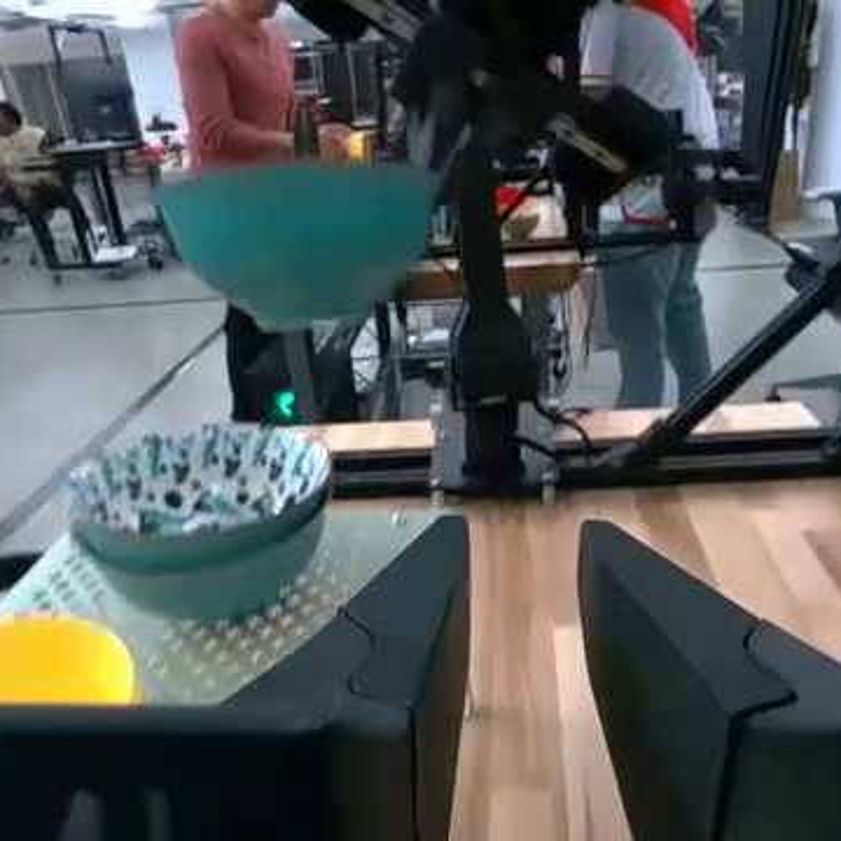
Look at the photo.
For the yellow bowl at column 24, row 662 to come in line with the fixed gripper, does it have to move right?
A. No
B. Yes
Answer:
B.
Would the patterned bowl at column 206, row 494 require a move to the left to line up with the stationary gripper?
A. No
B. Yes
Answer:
A.
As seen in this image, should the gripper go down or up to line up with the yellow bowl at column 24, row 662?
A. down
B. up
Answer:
A.
